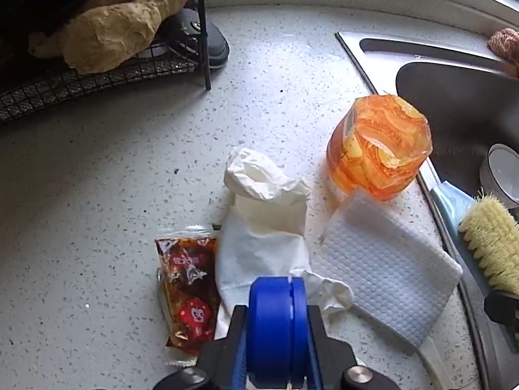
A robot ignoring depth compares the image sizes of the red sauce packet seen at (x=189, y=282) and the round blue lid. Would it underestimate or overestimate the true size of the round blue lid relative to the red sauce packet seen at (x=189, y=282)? Overestimate
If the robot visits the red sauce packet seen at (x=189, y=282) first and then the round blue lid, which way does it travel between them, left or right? Right
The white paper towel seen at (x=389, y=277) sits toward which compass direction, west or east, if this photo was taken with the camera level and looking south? West
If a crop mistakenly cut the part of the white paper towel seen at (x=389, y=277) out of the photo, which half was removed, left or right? Right
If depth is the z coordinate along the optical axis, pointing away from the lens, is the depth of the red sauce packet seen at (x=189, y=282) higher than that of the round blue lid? Yes
